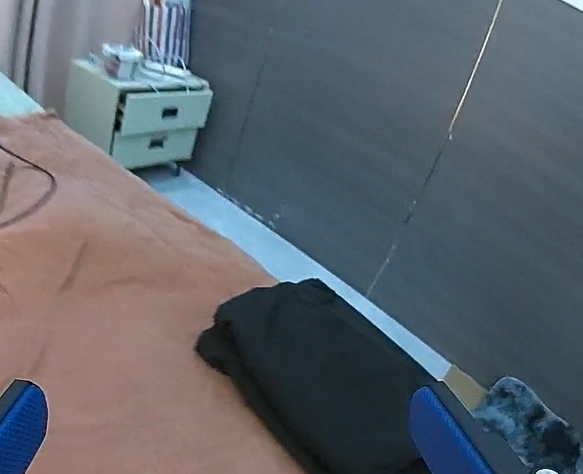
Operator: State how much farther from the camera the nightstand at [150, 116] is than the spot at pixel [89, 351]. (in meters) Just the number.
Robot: 1.02
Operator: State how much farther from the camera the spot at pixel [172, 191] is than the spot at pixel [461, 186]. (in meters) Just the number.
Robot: 0.50
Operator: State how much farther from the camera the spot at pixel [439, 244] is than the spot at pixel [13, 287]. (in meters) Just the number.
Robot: 0.80
